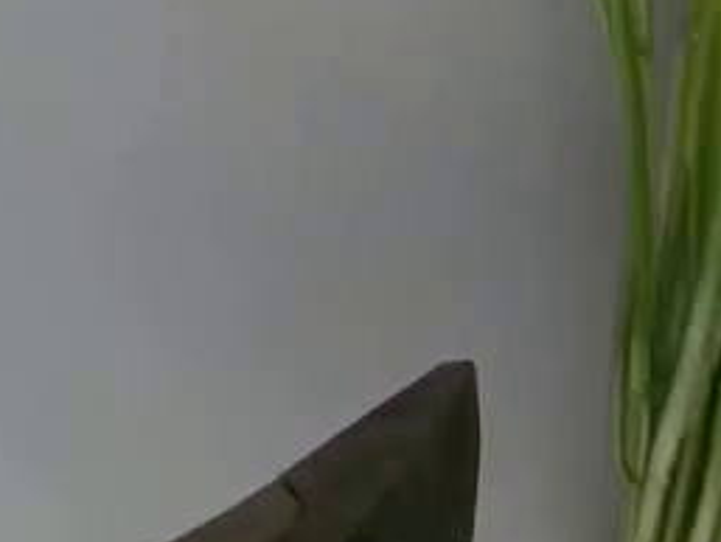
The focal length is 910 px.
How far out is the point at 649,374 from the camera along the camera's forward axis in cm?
12.8

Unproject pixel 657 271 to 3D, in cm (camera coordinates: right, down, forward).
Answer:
(4.2, 0.0, 12.5)

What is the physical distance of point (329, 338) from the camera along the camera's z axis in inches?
5.44

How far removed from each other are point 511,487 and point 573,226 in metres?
0.042

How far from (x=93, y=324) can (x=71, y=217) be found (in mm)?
15

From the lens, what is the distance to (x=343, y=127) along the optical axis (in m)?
0.131

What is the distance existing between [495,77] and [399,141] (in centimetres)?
1.6

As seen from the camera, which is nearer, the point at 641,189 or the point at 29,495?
the point at 641,189

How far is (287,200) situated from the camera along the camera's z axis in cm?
13.5

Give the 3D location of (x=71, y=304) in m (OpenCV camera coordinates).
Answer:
(-0.039, 0.005, 0.142)

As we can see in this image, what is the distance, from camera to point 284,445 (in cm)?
14.2

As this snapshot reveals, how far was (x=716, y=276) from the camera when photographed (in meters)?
0.120

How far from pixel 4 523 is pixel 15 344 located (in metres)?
0.028

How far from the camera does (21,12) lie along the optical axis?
13.4cm

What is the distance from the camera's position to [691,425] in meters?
0.128

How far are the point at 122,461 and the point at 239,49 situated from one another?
0.206 ft

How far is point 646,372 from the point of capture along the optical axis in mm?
128

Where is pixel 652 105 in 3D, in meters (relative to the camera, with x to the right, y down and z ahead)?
(0.041, -0.023, 0.122)

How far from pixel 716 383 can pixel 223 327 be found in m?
0.072
